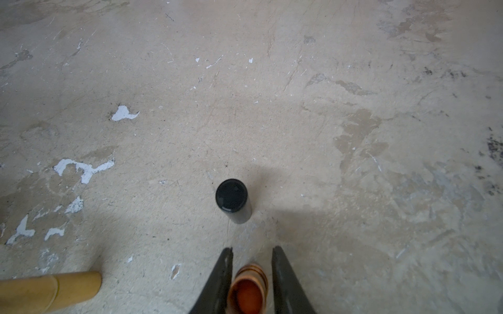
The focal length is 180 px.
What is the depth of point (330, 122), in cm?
18.1
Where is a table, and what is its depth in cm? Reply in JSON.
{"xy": [354, 82], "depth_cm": 20.2}
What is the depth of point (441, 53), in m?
0.215
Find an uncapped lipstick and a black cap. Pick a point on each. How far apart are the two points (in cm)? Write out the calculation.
Uncapped lipstick: at (248, 290), depth ≈ 8.4 cm
Black cap: at (233, 200), depth ≈ 10.7 cm
Difference across the image ≈ 3.6 cm
Depth difference = 10.7 − 8.4 = 2.3 cm
Straight-line distance = √(difference across the image² + depth difference²) = √(3.6² + 2.3²) = 4.3 cm
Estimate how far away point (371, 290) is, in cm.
12.0
